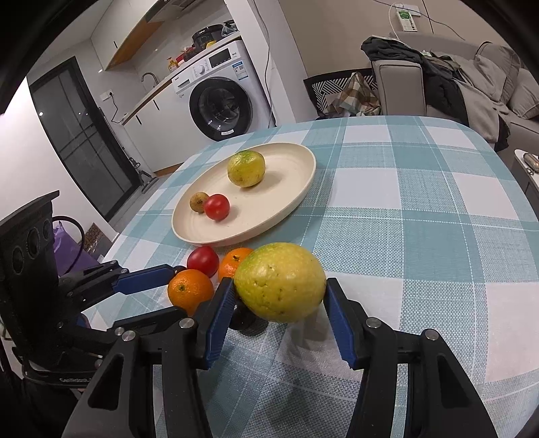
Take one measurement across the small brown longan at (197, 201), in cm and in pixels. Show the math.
Real size ≈ 2.8 cm
Opposite edges: (194, 211), (201, 191)
Size in pixels = sqrt((201 - 194)^2 + (211 - 191)^2) = 21 px
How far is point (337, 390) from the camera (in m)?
0.10
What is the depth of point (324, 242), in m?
0.18
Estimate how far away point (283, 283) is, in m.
0.10
